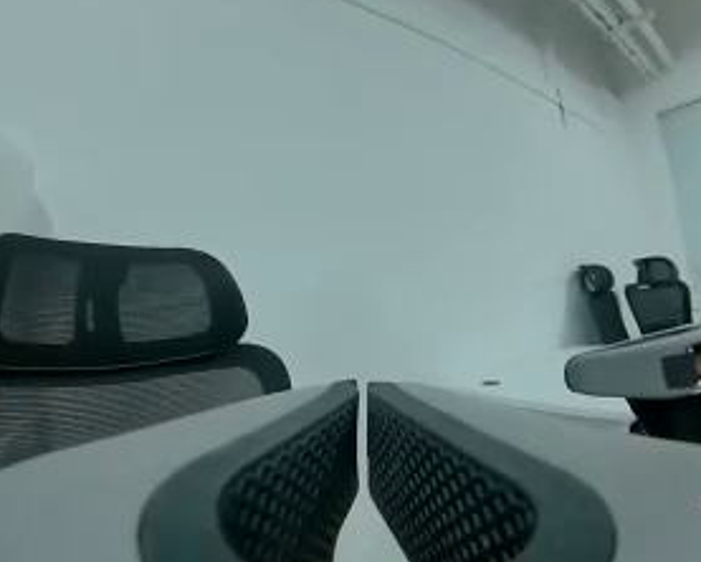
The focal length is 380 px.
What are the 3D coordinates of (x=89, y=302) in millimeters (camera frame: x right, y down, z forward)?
(-338, 39, 453)

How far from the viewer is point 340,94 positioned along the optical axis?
1.16 metres

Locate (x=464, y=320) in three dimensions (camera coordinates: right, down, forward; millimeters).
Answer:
(418, 152, 1395)

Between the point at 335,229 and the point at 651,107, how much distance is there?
10.815 ft

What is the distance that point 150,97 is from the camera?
0.84 metres

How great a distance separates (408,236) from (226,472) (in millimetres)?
1243

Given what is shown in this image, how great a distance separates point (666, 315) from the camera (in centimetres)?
184.2

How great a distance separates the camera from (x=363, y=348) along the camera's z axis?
1.15 meters

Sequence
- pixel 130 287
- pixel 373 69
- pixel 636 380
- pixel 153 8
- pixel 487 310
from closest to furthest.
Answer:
pixel 636 380 → pixel 130 287 → pixel 153 8 → pixel 373 69 → pixel 487 310

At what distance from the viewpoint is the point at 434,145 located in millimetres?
1380

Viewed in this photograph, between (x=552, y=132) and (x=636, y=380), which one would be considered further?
(x=552, y=132)

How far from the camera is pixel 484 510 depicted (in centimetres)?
7.2

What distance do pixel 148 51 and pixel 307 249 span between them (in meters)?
0.70

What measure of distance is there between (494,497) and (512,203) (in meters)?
1.75

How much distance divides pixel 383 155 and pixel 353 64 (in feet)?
1.14

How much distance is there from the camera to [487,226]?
1512 millimetres

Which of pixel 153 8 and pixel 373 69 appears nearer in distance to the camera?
pixel 153 8

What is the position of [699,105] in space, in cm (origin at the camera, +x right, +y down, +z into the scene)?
(290.6, -132.0, 224.3)

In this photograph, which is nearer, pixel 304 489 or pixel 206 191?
pixel 304 489

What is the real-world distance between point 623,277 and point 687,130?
153.5 centimetres

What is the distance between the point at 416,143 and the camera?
4.364 feet

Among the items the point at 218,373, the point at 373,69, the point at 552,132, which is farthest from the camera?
the point at 552,132

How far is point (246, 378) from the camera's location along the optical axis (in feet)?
1.97
